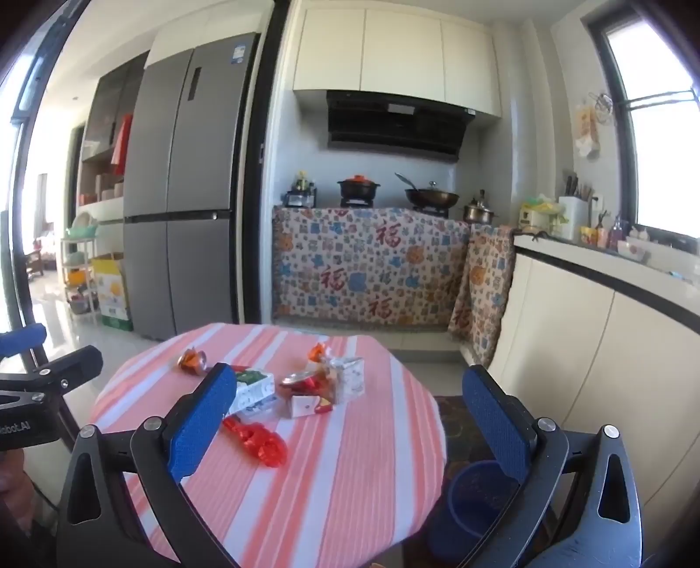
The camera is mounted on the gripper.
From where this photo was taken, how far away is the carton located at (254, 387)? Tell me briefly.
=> In camera coordinates, the carton located at (254, 387) has a depth of 41.8 cm.
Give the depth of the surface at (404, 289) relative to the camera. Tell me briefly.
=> Relative to the camera, the surface at (404, 289) sits at a depth of 128.7 cm.
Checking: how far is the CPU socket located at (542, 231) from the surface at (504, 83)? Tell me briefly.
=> I can't see the CPU socket here.
